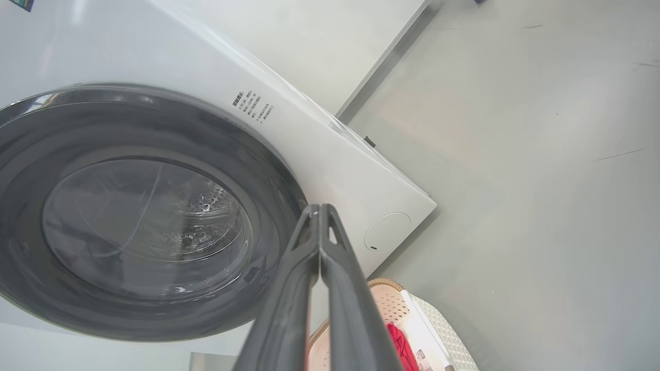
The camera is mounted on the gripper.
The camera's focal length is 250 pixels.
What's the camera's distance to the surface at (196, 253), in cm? 49.3 cm
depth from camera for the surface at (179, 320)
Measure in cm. 50.6 cm
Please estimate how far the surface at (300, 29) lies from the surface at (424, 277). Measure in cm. 87.5 cm
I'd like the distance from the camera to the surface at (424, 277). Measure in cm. 56.4 cm
